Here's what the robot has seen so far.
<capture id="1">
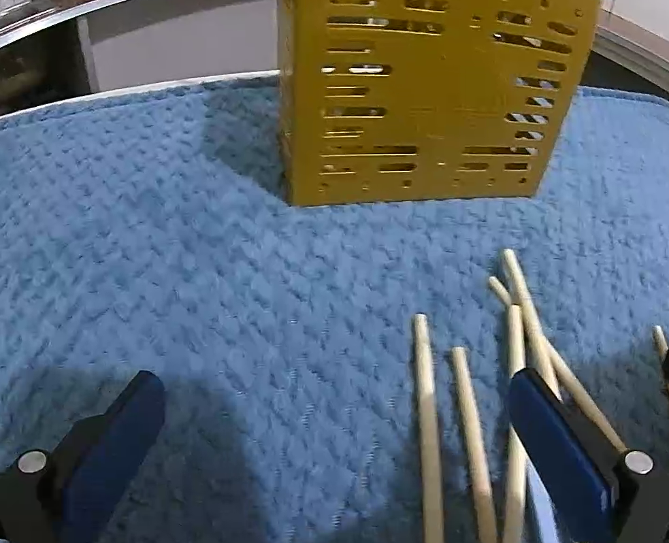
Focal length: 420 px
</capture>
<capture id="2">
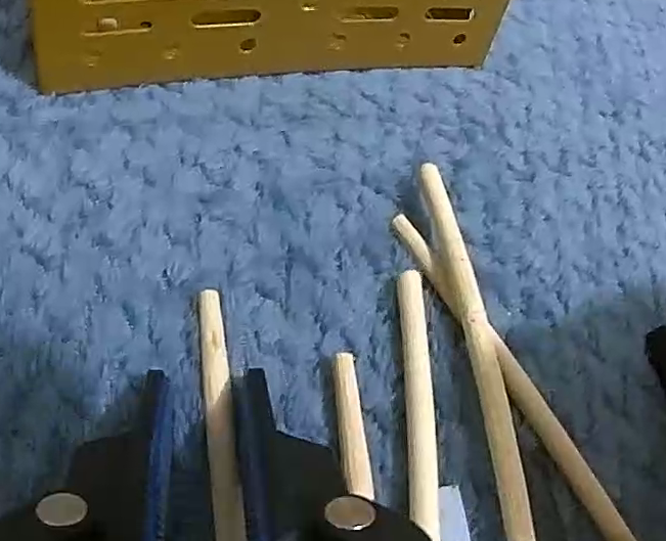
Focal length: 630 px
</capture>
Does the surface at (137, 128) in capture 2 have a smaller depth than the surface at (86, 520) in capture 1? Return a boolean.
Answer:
false
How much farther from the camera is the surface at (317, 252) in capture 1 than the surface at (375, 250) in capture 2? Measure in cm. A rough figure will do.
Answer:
4 cm
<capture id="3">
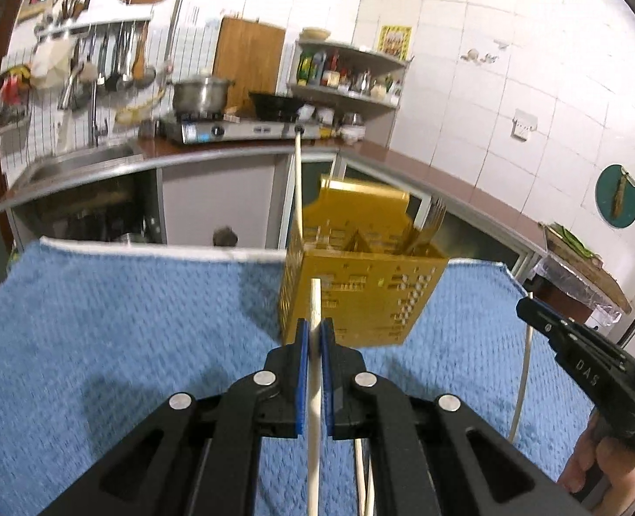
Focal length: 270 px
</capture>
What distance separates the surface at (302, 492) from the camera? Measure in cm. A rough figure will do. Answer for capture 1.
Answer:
12 cm
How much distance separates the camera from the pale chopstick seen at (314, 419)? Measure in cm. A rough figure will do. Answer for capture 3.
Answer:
10 cm
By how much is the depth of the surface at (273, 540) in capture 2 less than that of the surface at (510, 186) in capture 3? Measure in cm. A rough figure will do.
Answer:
115 cm
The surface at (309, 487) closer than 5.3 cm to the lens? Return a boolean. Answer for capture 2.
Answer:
false
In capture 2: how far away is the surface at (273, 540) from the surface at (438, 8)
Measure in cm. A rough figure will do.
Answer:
17 cm
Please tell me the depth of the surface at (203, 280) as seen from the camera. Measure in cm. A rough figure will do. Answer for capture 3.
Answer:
34 cm
